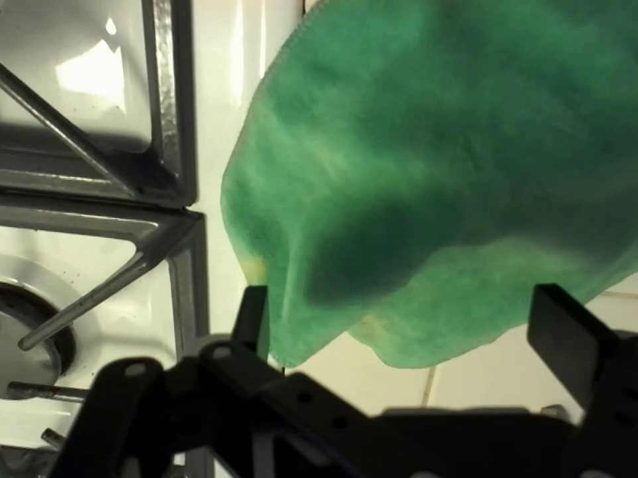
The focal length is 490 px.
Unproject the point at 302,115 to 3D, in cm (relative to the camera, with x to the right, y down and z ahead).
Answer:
(-0.6, -4.1, 16.0)

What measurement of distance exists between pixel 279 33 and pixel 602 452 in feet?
0.588

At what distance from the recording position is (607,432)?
8.1 cm

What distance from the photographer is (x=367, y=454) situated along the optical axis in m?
0.075

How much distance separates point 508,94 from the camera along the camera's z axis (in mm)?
160

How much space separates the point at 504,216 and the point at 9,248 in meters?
0.280

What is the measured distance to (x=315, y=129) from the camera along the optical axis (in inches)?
6.28

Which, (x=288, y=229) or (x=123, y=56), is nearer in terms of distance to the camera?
(x=288, y=229)

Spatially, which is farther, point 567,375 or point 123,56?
point 123,56

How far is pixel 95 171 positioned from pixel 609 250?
21.5 centimetres

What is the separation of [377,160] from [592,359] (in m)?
0.082

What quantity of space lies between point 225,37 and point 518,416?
17.6 centimetres

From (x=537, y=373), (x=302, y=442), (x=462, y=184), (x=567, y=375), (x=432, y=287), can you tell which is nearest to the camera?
(x=302, y=442)

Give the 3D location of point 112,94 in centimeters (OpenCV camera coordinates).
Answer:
(-10.1, -7.1, 23.8)

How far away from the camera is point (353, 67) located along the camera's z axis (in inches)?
6.15

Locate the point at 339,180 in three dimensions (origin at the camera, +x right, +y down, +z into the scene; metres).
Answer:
(0.007, -0.019, 0.160)

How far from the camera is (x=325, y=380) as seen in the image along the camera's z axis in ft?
0.934

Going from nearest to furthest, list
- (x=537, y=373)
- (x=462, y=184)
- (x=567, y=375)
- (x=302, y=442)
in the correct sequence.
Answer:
1. (x=302, y=442)
2. (x=567, y=375)
3. (x=462, y=184)
4. (x=537, y=373)

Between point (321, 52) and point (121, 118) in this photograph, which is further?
point (121, 118)

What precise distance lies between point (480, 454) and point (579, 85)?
13.1cm

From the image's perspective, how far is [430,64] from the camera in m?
0.155

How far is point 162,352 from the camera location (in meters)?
0.324

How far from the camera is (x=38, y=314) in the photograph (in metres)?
0.294
